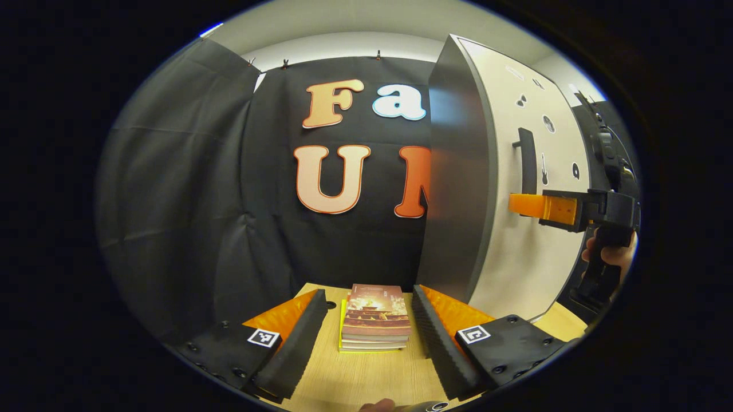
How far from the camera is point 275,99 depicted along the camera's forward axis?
28.33 inches

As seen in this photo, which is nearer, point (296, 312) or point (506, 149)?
point (296, 312)

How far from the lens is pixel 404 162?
71.9 cm

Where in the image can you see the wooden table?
(367,375)

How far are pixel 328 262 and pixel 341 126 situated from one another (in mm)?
695

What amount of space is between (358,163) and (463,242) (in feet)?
1.819

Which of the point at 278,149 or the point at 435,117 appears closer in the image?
the point at 435,117

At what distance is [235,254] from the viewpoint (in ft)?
2.132

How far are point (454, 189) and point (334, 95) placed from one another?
2.503 feet

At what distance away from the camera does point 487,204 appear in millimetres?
234

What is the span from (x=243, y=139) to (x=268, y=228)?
20.38 inches

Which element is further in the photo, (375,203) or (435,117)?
(375,203)

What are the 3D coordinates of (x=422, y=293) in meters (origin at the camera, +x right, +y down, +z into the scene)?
(0.049, 0.081, 0.134)

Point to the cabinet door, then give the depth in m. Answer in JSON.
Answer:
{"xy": [515, 189], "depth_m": 0.217}

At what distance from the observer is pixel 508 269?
231 mm

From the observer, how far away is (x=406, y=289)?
768 mm

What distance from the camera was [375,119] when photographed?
72.6cm

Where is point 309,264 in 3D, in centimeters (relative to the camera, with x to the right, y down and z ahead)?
(-26.0, 29.4, 78.8)

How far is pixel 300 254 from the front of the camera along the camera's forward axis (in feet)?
2.587
